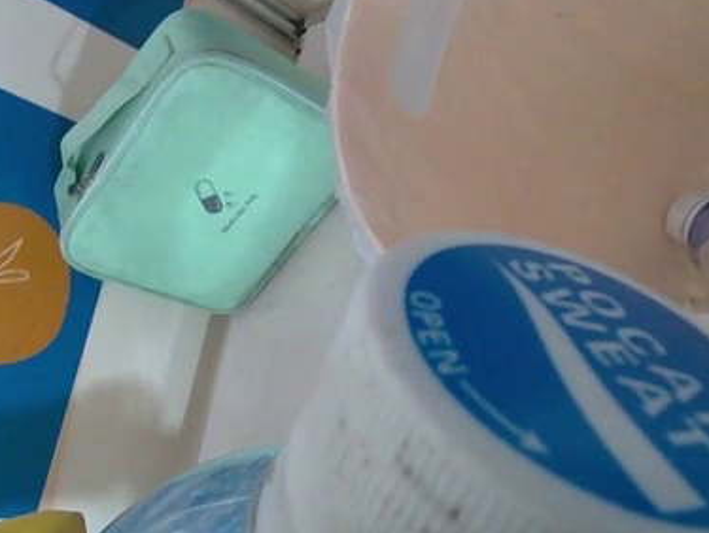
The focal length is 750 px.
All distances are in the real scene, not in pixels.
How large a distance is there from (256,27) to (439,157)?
2.209 ft

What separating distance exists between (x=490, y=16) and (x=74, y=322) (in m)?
0.59

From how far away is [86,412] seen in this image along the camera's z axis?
78.0 centimetres

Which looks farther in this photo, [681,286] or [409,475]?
[681,286]

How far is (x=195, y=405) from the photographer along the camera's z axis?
833 millimetres

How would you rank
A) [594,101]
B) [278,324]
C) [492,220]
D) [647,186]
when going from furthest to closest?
[278,324] > [647,186] > [594,101] > [492,220]

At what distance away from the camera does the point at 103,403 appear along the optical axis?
2.604 feet

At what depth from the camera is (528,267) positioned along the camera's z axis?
0.201 feet

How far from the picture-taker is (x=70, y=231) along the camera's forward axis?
65.3 cm

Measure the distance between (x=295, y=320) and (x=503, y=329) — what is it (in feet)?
2.30

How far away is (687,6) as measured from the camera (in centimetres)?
38.9

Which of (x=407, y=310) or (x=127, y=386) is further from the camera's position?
(x=127, y=386)

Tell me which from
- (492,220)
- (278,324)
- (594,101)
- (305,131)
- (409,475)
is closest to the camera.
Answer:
(409,475)

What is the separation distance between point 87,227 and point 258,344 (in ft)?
0.72

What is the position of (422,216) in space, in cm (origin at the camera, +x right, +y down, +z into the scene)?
(2.6, -1.9, 29.0)

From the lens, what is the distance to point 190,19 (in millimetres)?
635

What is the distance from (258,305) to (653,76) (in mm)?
496

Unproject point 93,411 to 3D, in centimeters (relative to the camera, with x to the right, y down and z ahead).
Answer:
(-28.2, 15.7, 78.6)

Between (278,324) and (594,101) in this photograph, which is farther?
(278,324)

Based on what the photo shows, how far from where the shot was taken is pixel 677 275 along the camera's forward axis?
45.0 cm

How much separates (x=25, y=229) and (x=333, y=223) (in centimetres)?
31.3

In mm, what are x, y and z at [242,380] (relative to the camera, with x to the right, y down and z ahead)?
(-119, 122, 783)

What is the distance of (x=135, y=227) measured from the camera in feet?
2.22
